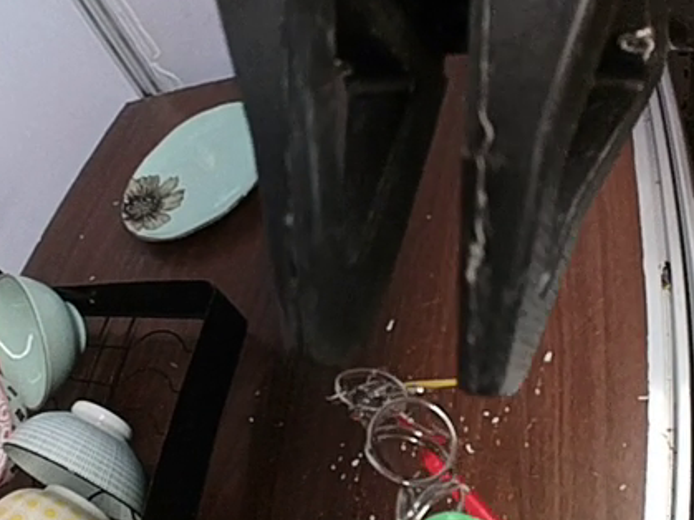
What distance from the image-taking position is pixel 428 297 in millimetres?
404

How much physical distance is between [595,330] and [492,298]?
12.42 inches

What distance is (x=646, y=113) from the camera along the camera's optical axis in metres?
0.43

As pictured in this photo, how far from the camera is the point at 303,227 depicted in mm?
76

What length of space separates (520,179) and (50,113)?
31.07 inches

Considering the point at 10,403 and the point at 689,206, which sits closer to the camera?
the point at 689,206

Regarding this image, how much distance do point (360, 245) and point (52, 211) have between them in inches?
28.85

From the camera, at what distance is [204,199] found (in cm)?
56.3

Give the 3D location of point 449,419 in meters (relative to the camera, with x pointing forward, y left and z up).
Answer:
(0.341, -0.064, -0.102)

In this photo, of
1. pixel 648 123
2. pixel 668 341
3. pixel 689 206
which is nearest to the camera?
pixel 668 341

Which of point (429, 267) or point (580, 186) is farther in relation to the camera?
point (429, 267)

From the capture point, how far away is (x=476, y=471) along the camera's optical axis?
0.32 m

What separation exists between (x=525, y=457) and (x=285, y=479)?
0.527 feet

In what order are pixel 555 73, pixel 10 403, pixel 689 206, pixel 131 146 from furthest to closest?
pixel 131 146
pixel 10 403
pixel 689 206
pixel 555 73

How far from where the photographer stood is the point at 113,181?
26.62 inches

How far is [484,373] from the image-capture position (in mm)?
66

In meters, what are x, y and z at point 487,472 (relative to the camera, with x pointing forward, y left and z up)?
(0.314, -0.084, -0.130)

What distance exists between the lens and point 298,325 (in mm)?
79

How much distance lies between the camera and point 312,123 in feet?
0.25

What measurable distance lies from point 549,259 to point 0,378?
0.48m

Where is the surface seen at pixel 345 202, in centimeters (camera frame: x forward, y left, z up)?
(8.8, 0.0, 0.9)

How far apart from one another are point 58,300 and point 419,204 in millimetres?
320

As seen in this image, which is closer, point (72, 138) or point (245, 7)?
point (245, 7)
